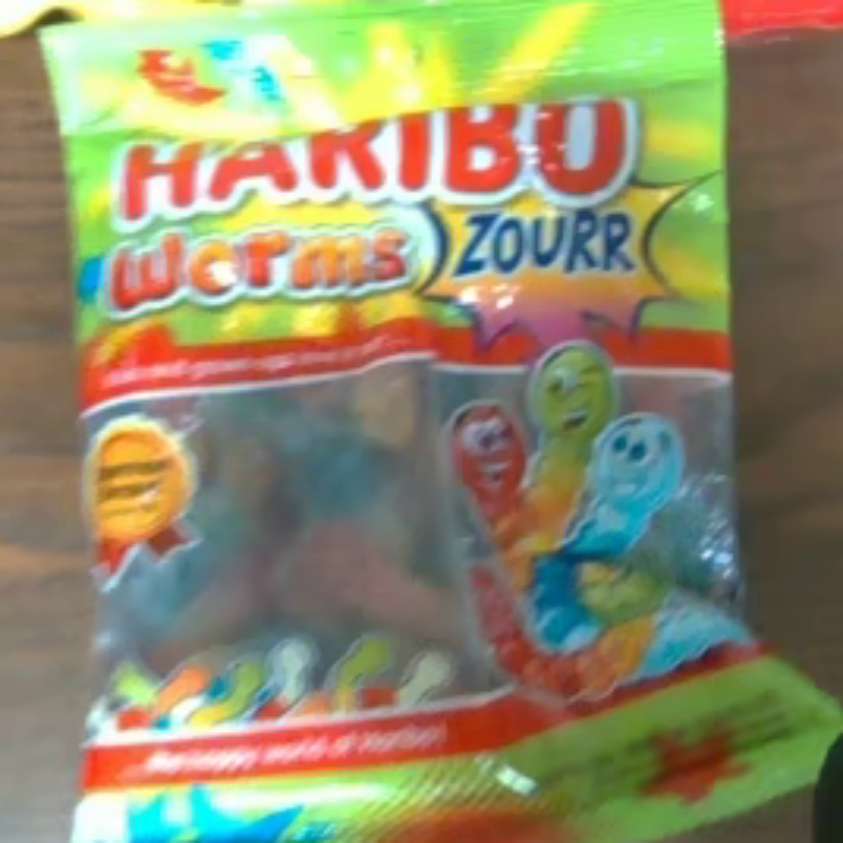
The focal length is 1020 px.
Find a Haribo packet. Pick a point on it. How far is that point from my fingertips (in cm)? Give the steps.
Where the fingertips would meet: at (300, 819), depth ≈ 9.5 cm
Haribo packet: at (441, 681), depth ≈ 18.4 cm
Forward = object depth - fingertip depth = 18.4 - 9.5 = 8.9 cm
Right of the fingertips ≈ 2.5 cm
Down from the fingertips ≈ 0.8 cm
Distance = √(forward² + right² + down²) = √(8.9² + 2.5² + 0.8²) = 9.3 cm
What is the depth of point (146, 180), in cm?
21.7
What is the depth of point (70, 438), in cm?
22.0
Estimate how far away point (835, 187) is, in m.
0.231
